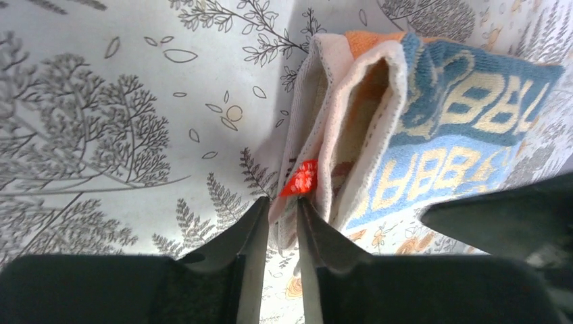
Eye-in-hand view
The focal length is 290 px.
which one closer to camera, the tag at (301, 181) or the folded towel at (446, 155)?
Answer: The tag
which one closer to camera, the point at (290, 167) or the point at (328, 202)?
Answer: The point at (328, 202)
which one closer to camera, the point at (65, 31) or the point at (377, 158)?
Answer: The point at (65, 31)
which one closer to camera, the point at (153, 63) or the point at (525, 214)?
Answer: The point at (153, 63)
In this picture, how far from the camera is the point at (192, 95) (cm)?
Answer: 11.1cm
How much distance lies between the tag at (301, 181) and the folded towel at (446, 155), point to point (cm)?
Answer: 14.7cm
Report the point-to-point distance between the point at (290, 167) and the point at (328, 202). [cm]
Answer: 3.4cm
